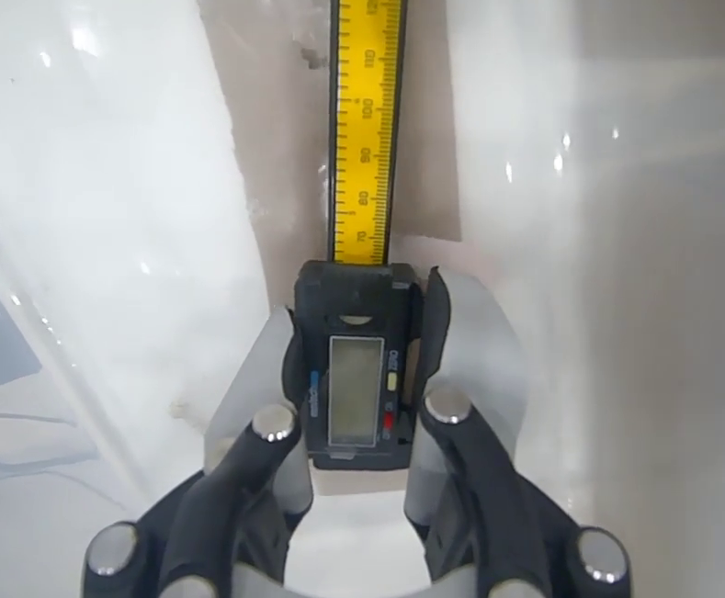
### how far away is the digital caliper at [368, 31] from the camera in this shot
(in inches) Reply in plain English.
The camera is separated from the digital caliper at [368, 31] by 4 inches.

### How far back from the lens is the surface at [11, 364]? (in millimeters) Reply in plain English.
The surface at [11, 364] lies at roughly 148 millimeters from the camera.

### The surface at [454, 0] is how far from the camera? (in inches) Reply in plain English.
The surface at [454, 0] lies at roughly 4 inches from the camera.

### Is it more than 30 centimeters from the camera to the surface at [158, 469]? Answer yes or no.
no

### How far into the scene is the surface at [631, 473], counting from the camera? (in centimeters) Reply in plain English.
Looking through the camera, the surface at [631, 473] is about 16 centimeters away.

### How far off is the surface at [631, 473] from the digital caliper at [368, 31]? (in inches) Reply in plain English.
The straight-line distance between the digital caliper at [368, 31] and the surface at [631, 473] is 7 inches.

